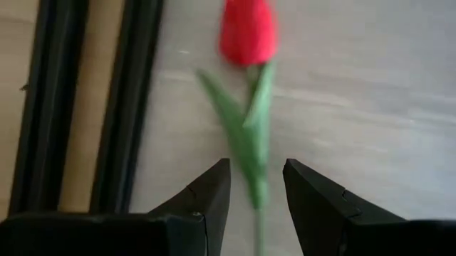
thin green stem position in the image - <259, 163>
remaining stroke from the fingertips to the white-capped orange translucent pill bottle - white-capped orange translucent pill bottle not found
